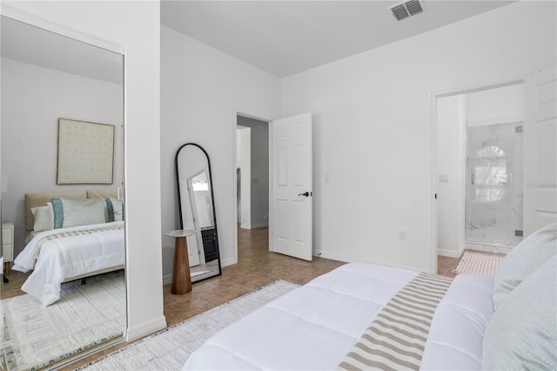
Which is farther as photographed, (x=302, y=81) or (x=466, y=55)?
(x=302, y=81)

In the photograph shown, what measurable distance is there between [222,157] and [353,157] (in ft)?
5.88

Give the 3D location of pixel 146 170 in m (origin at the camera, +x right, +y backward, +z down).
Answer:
(-0.97, -2.08, -0.11)

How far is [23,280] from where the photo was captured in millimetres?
1629

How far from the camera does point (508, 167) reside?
459 centimetres

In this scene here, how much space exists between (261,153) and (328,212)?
3434 millimetres

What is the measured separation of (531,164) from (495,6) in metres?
1.61

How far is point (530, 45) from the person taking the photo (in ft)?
8.85

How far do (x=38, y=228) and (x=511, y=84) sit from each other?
4.14 m

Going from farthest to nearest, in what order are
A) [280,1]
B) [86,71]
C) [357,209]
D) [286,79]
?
1. [286,79]
2. [357,209]
3. [280,1]
4. [86,71]

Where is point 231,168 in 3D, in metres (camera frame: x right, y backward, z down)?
(-0.63, -3.85, -0.23)

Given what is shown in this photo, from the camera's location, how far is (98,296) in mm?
1952

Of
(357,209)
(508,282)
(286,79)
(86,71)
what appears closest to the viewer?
(508,282)

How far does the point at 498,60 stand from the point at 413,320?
3.06 m

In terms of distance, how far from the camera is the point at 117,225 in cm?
198

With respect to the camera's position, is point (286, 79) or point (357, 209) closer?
point (357, 209)

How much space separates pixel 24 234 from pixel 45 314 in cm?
51

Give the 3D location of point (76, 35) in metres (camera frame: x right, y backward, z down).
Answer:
(-1.29, -1.81, -0.96)

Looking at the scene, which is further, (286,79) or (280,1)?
(286,79)

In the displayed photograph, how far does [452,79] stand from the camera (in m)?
3.13

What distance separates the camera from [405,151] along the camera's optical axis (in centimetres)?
347

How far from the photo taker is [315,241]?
4344 millimetres

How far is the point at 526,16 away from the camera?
2.70 m
